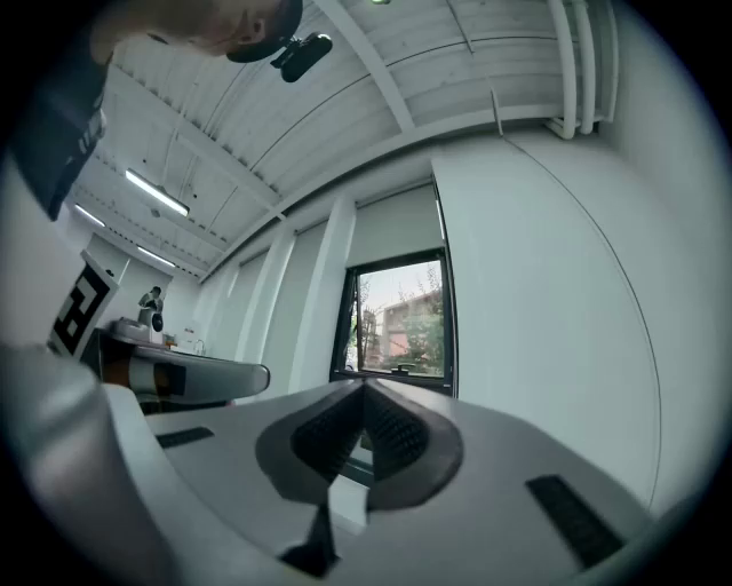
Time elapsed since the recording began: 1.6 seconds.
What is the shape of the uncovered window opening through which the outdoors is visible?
Roughly rectangular

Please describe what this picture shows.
A fisheye view over a grey gripper shows a white-walled room with exposed ceiling beams, a window looking outdoors, and part of a person at the upper left.

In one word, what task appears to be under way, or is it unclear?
Unclear

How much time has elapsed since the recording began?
1.6 seconds

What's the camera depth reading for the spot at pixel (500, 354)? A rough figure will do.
0.47 m

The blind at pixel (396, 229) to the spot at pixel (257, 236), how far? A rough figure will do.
2.21 m

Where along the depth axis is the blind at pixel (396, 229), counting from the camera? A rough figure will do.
1.20 m

